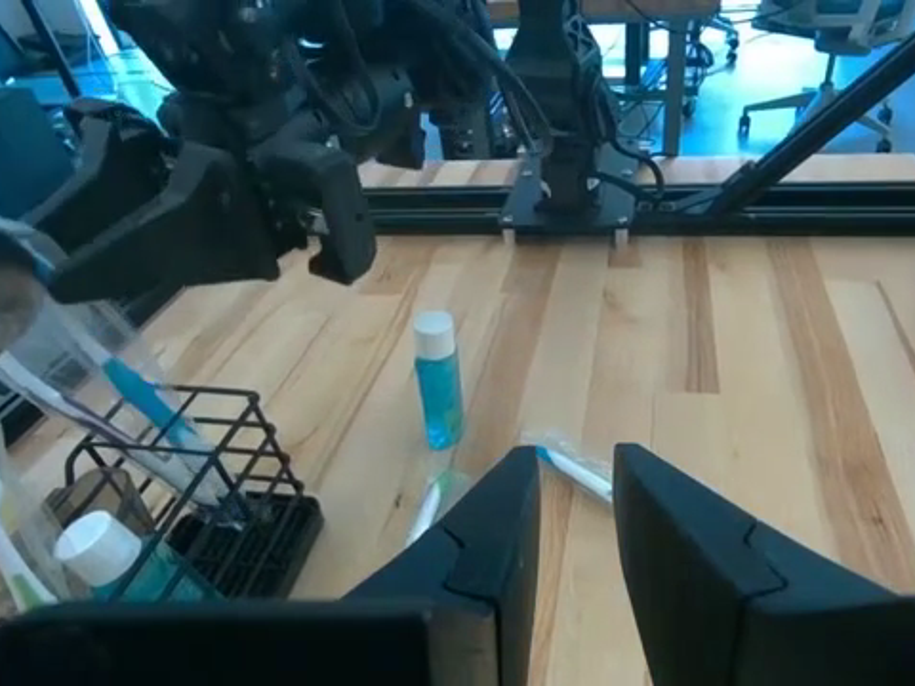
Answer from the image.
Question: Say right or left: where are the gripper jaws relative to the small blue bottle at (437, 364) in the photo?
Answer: right

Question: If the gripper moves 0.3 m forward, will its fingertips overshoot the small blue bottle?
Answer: yes

